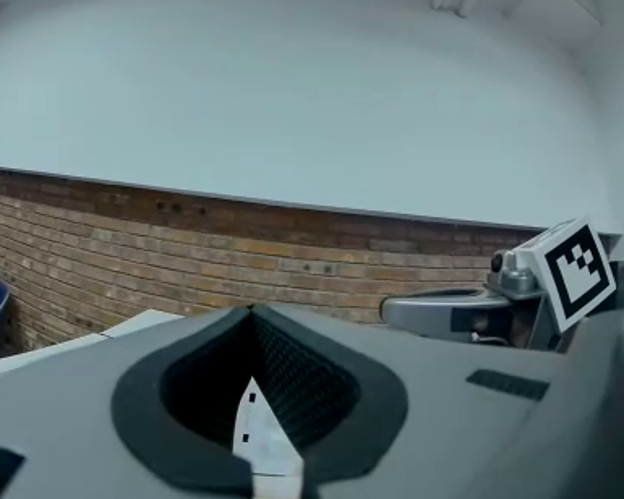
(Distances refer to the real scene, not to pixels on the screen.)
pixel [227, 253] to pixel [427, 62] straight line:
138 cm.
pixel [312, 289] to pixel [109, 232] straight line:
91 cm.
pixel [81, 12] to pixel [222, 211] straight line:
169 cm.
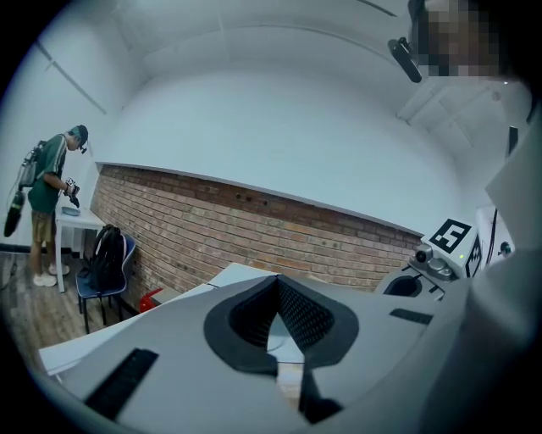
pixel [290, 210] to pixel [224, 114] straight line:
91 cm.
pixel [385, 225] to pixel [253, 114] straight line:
138 cm.
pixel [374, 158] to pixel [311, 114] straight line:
61 cm.
